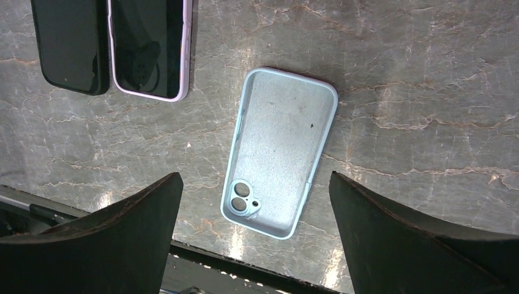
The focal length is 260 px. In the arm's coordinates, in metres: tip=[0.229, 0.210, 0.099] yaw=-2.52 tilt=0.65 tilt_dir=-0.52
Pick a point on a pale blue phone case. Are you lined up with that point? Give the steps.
Pale blue phone case: at (282, 141)
Going straight down, the gripper lands at: (286, 138)
Error right in the picture ≈ -0.005 m
Error up in the picture ≈ -0.003 m
Picture right, in the arm's axes = (cos(yaw), sin(yaw)) = (cos(-2.52), sin(-2.52)) = (-0.813, -0.582)
Picture up, in the arm's axes = (-sin(yaw), cos(yaw)) = (0.582, -0.813)
Move = error right · picture right + error up · picture up = -0.005 · (-0.813, -0.582) + (-0.003) · (0.582, -0.813) = (0.002, 0.005) m
Goal = tip + move = (0.229, 0.210) + (0.002, 0.005) = (0.231, 0.215) m
Distance to move = √(0.002² + 0.005²) = 0.005 m
Lined up (within 0.02 m)? 0.005 < 0.02, so yes
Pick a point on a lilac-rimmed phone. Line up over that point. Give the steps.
Lilac-rimmed phone: at (150, 46)
Going straight down, the gripper lands at: (286, 138)
Error right in the picture ≈ -0.119 m
Error up in the picture ≈ 0.078 m
Picture right, in the arm's axes = (cos(yaw), sin(yaw)) = (cos(-2.52), sin(-2.52)) = (-0.813, -0.582)
Picture up, in the arm's axes = (-sin(yaw), cos(yaw)) = (0.582, -0.813)
Move = error right · picture right + error up · picture up = -0.119 · (-0.813, -0.582) + 0.078 · (0.582, -0.813) = (0.142, 0.006) m
Goal = tip + move = (0.229, 0.210) + (0.142, 0.006) = (0.371, 0.216) m
Distance to move = √(0.142² + 0.006²) = 0.142 m
Already lined up (within 0.02 m)? 0.142 ≥ 0.02, so no
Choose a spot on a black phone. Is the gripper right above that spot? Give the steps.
Black phone: at (67, 43)
Going straight down, the gripper lands at: (286, 138)
Error right in the picture ≈ -0.212 m
Error up in the picture ≈ 0.083 m
Picture right, in the arm's axes = (cos(yaw), sin(yaw)) = (cos(-2.52), sin(-2.52)) = (-0.813, -0.582)
Picture up, in the arm's axes = (-sin(yaw), cos(yaw)) = (0.582, -0.813)
Move = error right · picture right + error up · picture up = -0.212 · (-0.813, -0.582) + 0.083 · (0.582, -0.813) = (0.221, 0.056) m
Goal = tip + move = (0.229, 0.210) + (0.221, 0.056) = (0.450, 0.266) m
Distance to move = √(0.221² + 0.056²) = 0.228 m
Lined up (within 0.02 m)? 0.228 ≥ 0.02, so no
